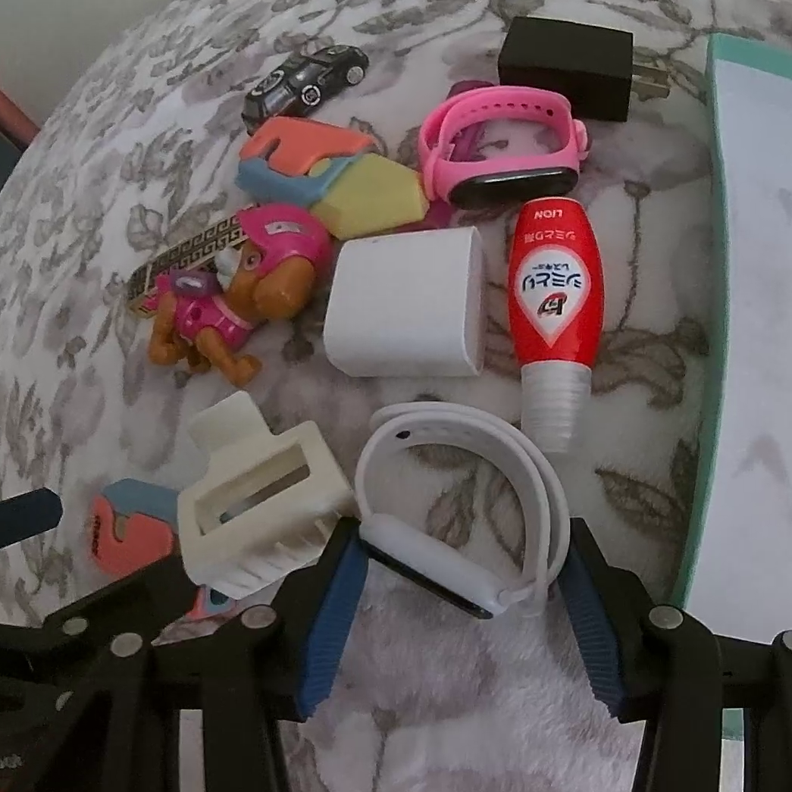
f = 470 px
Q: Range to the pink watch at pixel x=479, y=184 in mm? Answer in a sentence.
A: That's 135mm.
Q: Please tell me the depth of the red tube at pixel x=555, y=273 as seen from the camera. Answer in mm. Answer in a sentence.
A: It's roughly 123mm from the lens.
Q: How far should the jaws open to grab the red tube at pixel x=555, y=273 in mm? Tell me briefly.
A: Roughly 25mm.
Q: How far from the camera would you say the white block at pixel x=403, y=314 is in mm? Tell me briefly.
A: Approximately 124mm.
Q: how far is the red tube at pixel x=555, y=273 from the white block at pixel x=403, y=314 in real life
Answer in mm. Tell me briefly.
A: 43mm or so.
